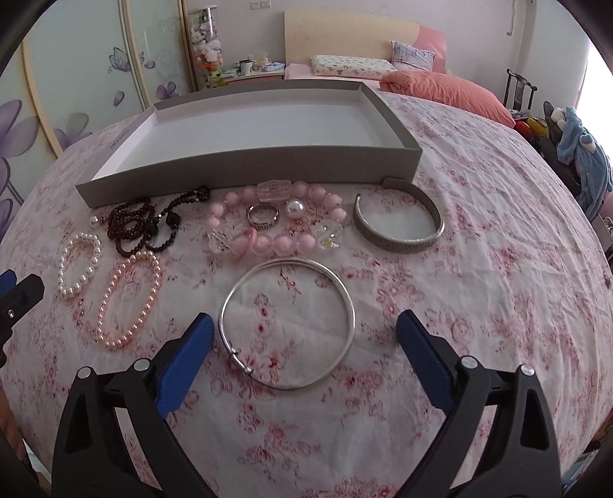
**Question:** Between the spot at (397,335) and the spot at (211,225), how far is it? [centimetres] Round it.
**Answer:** Roughly 13 centimetres

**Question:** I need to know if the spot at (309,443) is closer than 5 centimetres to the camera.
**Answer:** No

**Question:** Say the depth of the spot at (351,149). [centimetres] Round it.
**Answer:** Roughly 15 centimetres

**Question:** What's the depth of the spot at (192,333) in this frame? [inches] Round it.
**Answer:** Roughly 3 inches

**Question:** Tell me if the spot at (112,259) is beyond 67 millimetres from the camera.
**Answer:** Yes

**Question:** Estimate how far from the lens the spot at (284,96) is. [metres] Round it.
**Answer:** Roughly 0.28 metres

